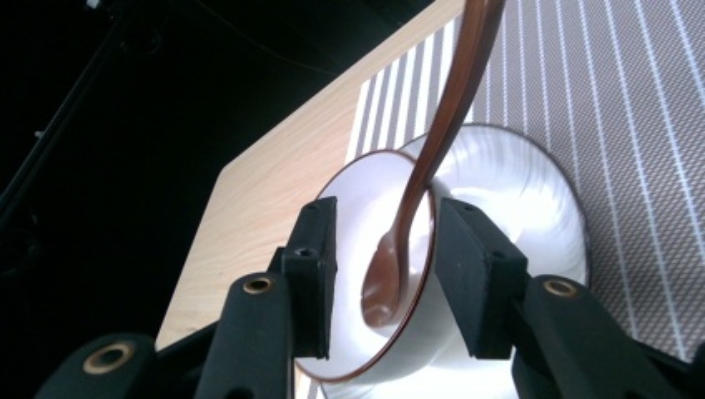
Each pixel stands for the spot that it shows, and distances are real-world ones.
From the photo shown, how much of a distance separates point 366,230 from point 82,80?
1.28m

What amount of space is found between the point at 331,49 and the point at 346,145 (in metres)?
1.22

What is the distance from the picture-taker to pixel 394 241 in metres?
0.18

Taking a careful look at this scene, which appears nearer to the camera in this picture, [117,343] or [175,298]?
[117,343]

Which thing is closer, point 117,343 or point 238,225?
point 117,343

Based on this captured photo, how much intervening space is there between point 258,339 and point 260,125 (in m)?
1.50

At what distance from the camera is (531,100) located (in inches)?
8.79

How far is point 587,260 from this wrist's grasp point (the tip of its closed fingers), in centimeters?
10.3

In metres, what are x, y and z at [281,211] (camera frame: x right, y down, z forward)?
(-0.087, 0.016, 0.449)

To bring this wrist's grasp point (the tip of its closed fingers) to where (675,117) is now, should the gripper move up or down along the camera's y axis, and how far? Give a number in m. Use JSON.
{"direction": "up", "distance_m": 0.043}

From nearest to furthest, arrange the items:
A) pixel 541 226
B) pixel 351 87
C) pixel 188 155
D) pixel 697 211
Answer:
pixel 697 211 → pixel 541 226 → pixel 351 87 → pixel 188 155

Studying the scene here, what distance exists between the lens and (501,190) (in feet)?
0.65

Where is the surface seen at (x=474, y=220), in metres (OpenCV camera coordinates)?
(0.030, 0.005, 0.089)

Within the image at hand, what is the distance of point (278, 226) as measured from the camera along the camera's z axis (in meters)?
0.44

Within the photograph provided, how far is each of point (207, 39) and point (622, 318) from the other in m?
1.49

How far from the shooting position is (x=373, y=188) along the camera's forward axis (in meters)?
0.20

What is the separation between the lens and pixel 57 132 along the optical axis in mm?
1055

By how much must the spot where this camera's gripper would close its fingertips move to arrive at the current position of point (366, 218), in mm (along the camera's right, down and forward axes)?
(0, 5, 101)

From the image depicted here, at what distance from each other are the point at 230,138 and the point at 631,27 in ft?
4.47

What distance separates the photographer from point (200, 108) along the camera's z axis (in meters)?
1.33

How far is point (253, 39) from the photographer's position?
1.37 m

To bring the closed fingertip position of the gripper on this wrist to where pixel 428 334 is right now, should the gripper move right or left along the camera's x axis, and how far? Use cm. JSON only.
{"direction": "right", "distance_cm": 2.1}

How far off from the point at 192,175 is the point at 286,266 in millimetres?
1346

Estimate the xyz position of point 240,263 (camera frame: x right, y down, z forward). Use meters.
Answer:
(-0.151, 0.087, 0.488)

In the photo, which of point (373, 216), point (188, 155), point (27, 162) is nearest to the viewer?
point (373, 216)

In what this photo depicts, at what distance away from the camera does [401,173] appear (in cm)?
18.3

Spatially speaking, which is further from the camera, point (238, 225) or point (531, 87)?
point (238, 225)
